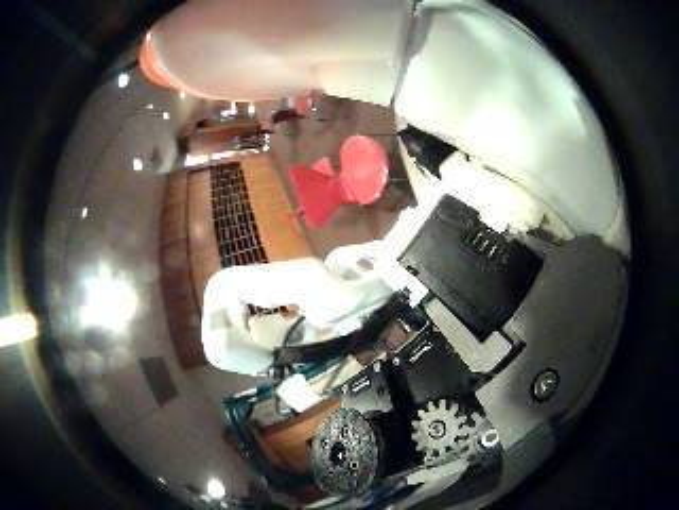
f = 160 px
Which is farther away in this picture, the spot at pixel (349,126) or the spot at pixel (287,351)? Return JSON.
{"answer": "spot at pixel (349,126)"}
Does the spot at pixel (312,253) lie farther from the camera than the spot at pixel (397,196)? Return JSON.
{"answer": true}
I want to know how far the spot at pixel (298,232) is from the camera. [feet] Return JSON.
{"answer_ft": 10.7}
